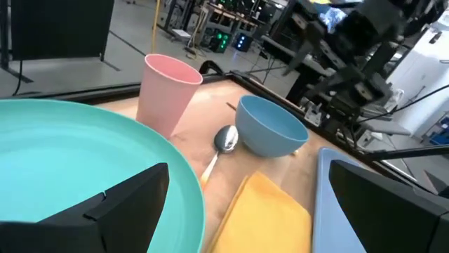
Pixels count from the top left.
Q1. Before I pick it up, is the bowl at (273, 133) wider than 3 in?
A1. Yep.

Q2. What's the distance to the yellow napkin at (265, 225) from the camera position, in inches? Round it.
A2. The depth is 11 in.

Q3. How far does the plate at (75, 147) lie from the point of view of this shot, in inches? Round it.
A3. The depth is 10 in.

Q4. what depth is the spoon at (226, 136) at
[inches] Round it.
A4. The depth is 16 in.

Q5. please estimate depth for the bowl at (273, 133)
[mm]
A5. The depth is 375 mm.

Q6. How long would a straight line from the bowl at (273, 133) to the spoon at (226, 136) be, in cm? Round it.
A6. Straight line: 8 cm.

